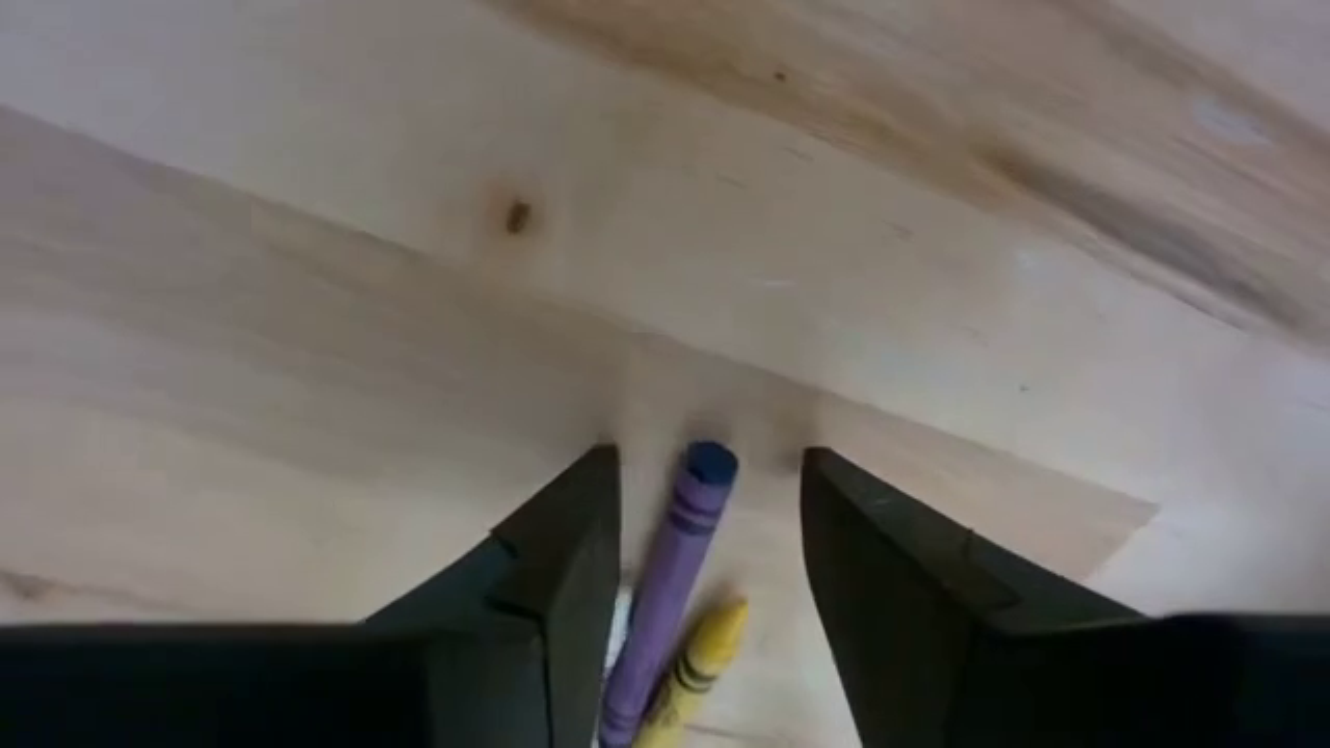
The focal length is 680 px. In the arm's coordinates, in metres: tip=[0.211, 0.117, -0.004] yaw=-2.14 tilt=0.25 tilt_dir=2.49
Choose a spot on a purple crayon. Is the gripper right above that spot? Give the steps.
Purple crayon: pixel (703, 481)
Going straight down, the gripper lands at: (727, 484)
Offset right in the picture ≈ -0.004 m
Offset up in the picture ≈ 0.001 m
Picture right, in the arm's axes = (cos(yaw), sin(yaw)) = (cos(-2.14), sin(-2.14)) = (-0.539, -0.842)
Picture up, in the arm's axes = (-sin(yaw), cos(yaw)) = (0.842, -0.539)
Move = offset right × picture right + offset up × picture up = -0.004 × (-0.539, -0.842) + 0.001 × (0.842, -0.539) = (0.003, 0.003) m
Goal = tip + move = (0.211, 0.117) + (0.003, 0.003) = (0.214, 0.120) m
Length of the move = √(0.003² + 0.003²) = 0.004 m
Lined up (within 0.02 m)? 0.004 < 0.02, so yes
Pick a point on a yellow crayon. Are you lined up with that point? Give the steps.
Yellow crayon: pixel (713, 645)
Going straight down, the gripper lands at: (727, 484)
Offset right in the picture ≈ 0.000 m
Offset up in the picture ≈ -0.039 m
Picture right, in the arm's axes = (cos(yaw), sin(yaw)) = (cos(-2.14), sin(-2.14)) = (-0.539, -0.842)
Picture up, in the arm's axes = (-sin(yaw), cos(yaw)) = (0.842, -0.539)
Move = offset right × picture right + offset up × picture up = 0.000 × (-0.539, -0.842) + (-0.039) × (0.842, -0.539) = (-0.033, 0.021) m
Goal = tip + move = (0.211, 0.117) + (-0.033, 0.021) = (0.178, 0.138) m
Length of the move = √((-0.033)² + 0.021²) = 0.039 m
Lined up (within 0.02 m)? 0.039 ≥ 0.02, so no
